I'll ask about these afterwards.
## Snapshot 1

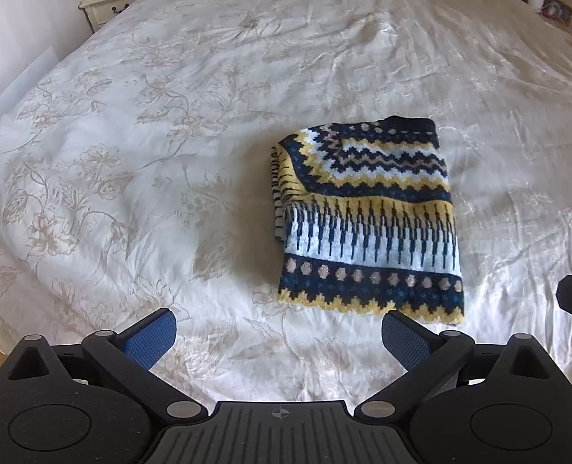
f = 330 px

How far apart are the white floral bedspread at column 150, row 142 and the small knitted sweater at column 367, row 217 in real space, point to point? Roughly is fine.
33 cm
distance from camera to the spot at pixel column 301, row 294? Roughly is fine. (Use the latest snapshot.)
31 cm
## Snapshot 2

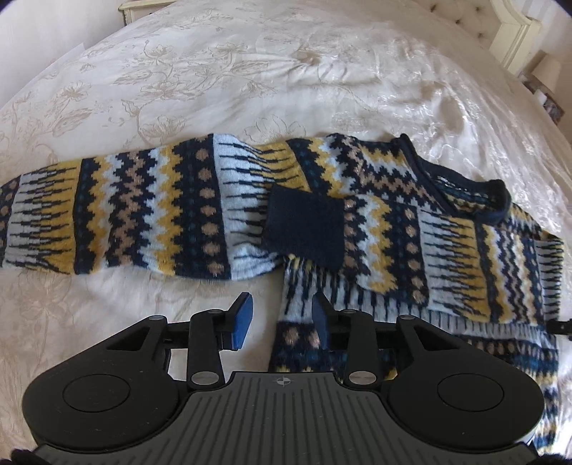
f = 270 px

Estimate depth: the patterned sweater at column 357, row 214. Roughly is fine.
22 cm
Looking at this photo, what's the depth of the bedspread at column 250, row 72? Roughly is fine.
32 cm
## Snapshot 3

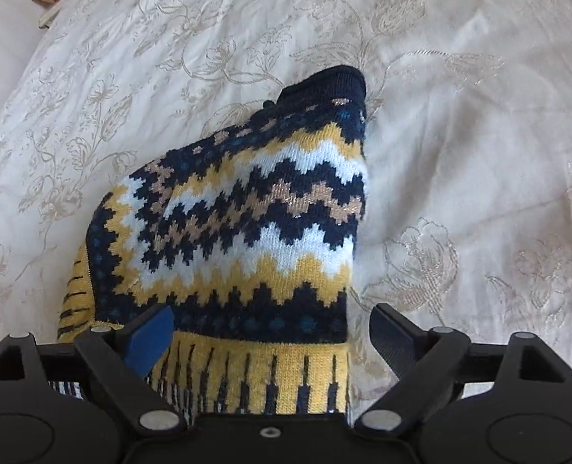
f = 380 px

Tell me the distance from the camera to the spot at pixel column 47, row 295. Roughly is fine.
34 cm
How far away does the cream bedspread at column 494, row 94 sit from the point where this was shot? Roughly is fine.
19 cm
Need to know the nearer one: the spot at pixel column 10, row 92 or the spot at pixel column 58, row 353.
the spot at pixel column 58, row 353
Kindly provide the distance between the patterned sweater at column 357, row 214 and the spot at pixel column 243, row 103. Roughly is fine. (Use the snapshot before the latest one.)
19 cm
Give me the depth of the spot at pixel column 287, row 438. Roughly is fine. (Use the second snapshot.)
4 cm
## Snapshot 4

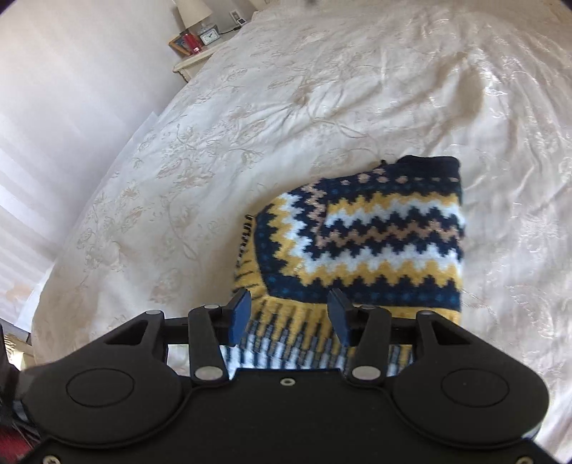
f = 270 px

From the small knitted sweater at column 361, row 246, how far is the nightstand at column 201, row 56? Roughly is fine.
159 cm
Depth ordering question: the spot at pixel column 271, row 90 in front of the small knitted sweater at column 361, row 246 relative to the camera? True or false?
false
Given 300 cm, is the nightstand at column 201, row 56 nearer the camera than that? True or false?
true
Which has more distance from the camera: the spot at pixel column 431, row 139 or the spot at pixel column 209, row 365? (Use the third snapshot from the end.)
the spot at pixel column 431, row 139
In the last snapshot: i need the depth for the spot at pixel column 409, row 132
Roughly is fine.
29 cm
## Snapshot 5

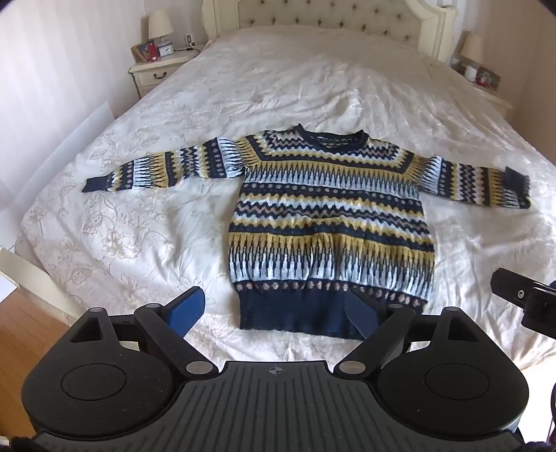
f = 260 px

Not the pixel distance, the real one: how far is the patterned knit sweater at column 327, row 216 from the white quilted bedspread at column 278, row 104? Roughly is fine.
47 cm
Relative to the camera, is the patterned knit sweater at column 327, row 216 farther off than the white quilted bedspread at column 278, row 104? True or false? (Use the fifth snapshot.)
false
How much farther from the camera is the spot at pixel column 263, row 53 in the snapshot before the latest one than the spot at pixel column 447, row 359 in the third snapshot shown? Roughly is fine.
53 cm
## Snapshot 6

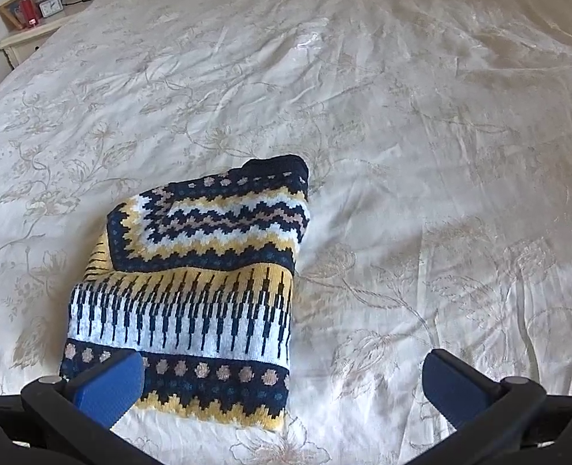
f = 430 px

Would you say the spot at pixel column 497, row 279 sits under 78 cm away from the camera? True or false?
true
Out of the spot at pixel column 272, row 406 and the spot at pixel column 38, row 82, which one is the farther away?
the spot at pixel column 38, row 82
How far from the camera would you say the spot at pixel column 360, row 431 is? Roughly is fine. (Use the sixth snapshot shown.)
30 cm
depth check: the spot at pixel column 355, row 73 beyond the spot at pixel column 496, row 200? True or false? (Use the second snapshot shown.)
true
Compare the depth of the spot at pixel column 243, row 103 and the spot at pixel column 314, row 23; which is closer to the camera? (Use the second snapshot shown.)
the spot at pixel column 243, row 103
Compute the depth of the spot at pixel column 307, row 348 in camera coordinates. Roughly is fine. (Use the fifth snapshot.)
37 cm
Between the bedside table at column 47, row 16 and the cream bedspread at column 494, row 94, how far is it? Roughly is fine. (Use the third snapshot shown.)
202 cm
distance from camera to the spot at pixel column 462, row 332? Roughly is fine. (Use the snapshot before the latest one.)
7 cm
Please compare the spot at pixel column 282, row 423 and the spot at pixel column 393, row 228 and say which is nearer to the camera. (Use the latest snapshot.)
the spot at pixel column 282, row 423
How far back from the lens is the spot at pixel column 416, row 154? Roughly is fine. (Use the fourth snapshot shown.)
27 cm
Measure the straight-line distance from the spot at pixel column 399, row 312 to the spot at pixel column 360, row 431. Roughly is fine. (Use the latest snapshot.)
10 cm
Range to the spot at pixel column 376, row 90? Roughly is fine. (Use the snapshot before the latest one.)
87 cm
